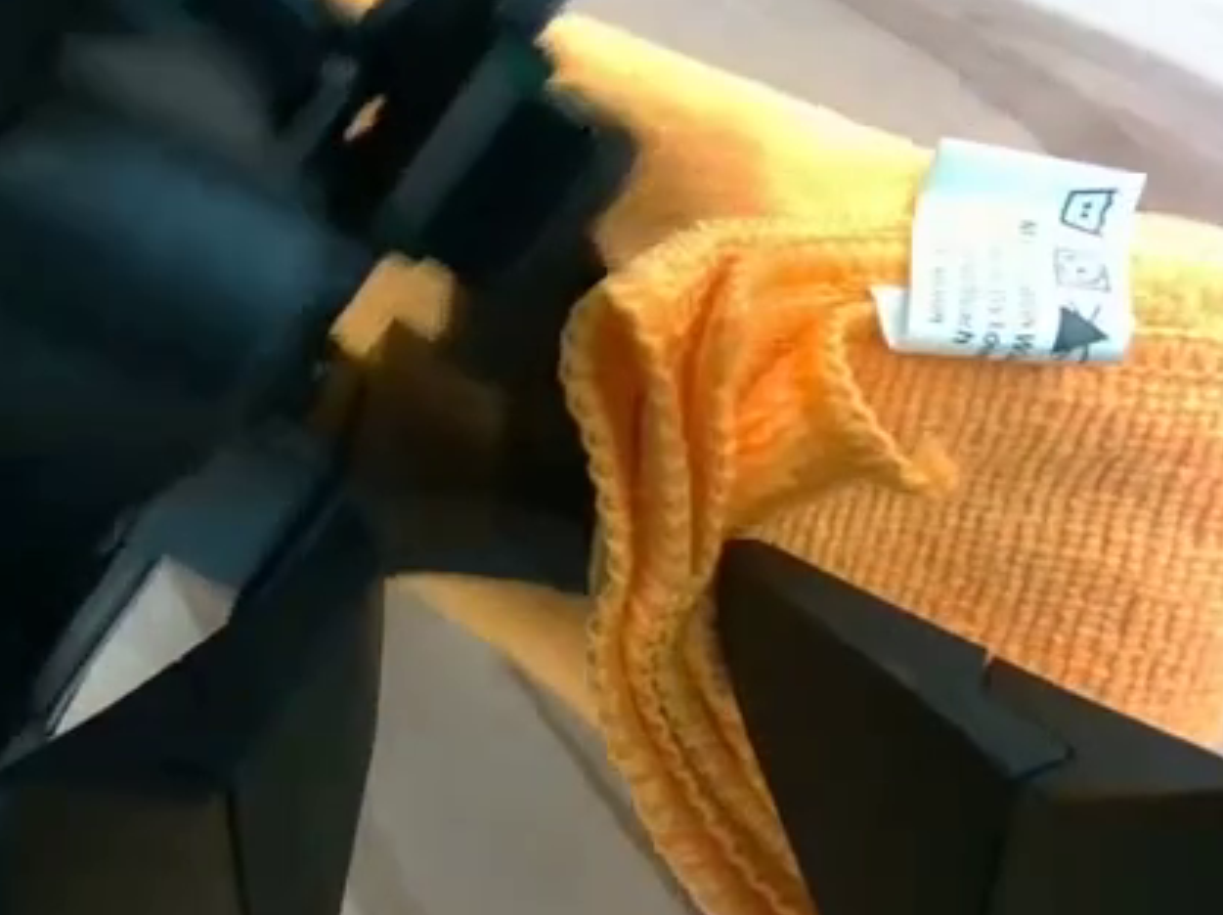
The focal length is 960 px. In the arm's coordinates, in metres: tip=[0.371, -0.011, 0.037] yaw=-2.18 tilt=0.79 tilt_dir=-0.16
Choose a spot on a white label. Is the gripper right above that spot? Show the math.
White label: at (1016, 250)
Where the gripper would land: (578, 577)
Error right in the picture ≈ 0.052 m
Error up in the picture ≈ 0.036 m
Picture right, in the arm's axes = (cos(yaw), sin(yaw)) = (cos(-2.18), sin(-2.18)) = (-0.572, -0.820)
Picture up, in the arm's axes = (-sin(yaw), cos(yaw)) = (0.820, -0.572)
Move = error right × picture right + error up × picture up = 0.052 × (-0.572, -0.820) + 0.036 × (0.820, -0.572) = (0.000, -0.063) m
Goal = tip + move = (0.371, -0.011) + (0.000, -0.063) = (0.371, -0.074) m
Length of the move = √(0.000² + (-0.063)²) = 0.063 m
Lined up (within 0.02 m)? 0.063 ≥ 0.02, so no
